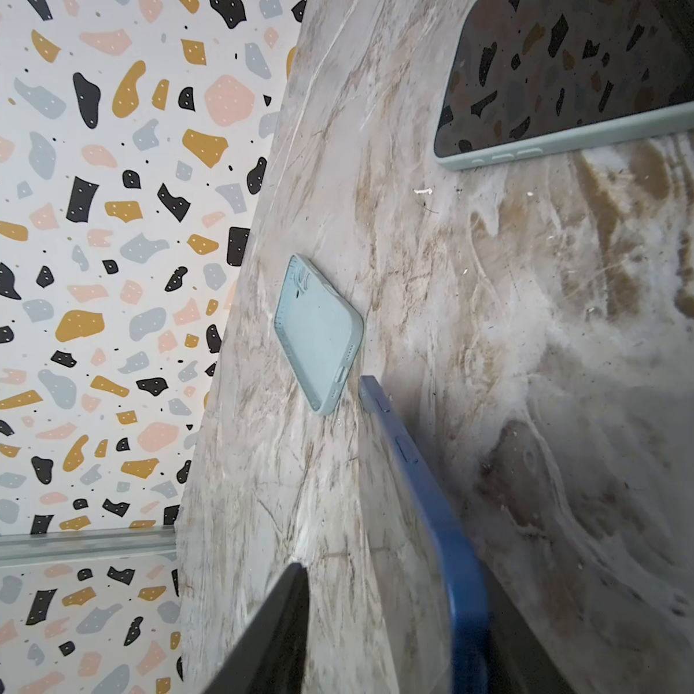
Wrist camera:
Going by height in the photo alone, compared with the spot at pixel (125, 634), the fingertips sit higher.
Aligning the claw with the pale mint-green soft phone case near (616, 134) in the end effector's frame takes 3 inches to the right and 4 inches up.
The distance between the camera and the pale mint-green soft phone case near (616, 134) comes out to 5 inches.
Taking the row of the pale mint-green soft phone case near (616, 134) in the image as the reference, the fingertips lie below it.
